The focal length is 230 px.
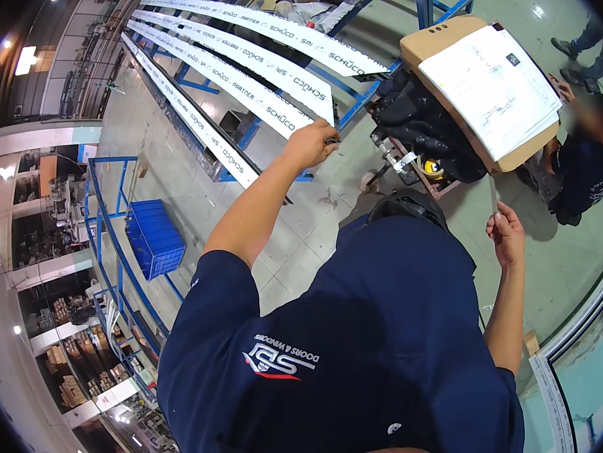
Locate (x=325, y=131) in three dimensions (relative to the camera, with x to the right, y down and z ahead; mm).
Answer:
(50, -204, 468)

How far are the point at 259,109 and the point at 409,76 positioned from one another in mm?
458

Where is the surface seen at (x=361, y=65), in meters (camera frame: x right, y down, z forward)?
(0.143, -0.399, 0.458)

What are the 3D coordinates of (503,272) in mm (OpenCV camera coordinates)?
(444, 99, 358)

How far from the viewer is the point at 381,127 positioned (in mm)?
602

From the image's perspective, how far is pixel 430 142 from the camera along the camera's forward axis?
538mm

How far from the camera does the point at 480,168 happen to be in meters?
0.481

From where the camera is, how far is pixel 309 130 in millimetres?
474

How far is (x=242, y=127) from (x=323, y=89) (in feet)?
1.015

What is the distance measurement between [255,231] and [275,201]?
6.9 centimetres

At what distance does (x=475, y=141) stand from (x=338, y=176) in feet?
3.315

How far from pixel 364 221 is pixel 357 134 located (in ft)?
3.028

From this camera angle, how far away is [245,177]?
672 mm

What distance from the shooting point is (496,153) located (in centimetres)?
37.9

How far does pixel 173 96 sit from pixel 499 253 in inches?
49.86

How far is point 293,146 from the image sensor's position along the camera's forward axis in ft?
1.497

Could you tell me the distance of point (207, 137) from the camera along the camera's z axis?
71.6 centimetres

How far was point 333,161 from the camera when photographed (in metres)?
1.407
